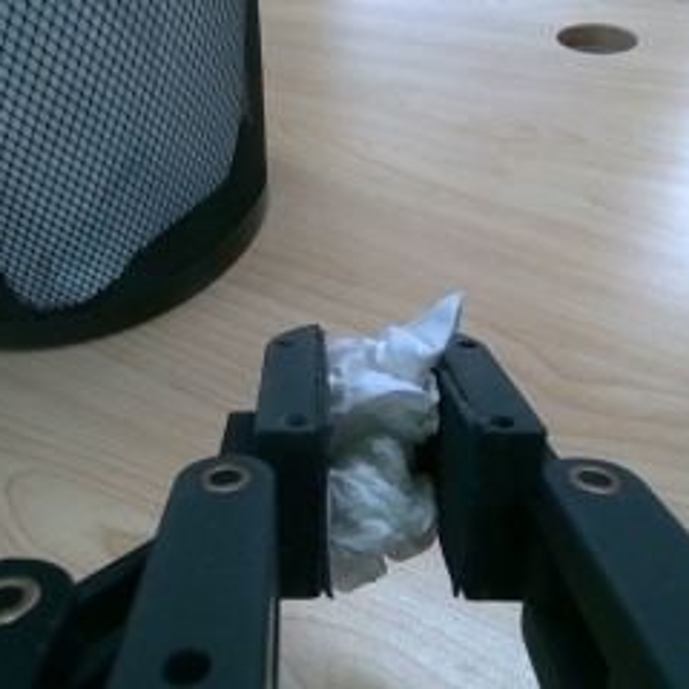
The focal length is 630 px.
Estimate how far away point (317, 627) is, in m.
0.165
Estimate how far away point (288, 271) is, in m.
0.266
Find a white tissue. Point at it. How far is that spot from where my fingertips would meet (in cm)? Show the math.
Where the fingertips would meet: pixel (366, 380), depth ≈ 11.2 cm
White tissue: pixel (380, 368), depth ≈ 9.9 cm
Ahead = object depth - fingertip depth = 9.9 - 11.2 = -1.3 cm
Right of the fingertips ≈ 0.1 cm
Down from the fingertips ≈ -0.3 cm
Distance = √(ahead² + right² + down²) = √((-1.3)² + 0.1² + (-0.3)²) = 1.3 cm
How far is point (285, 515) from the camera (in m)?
0.078
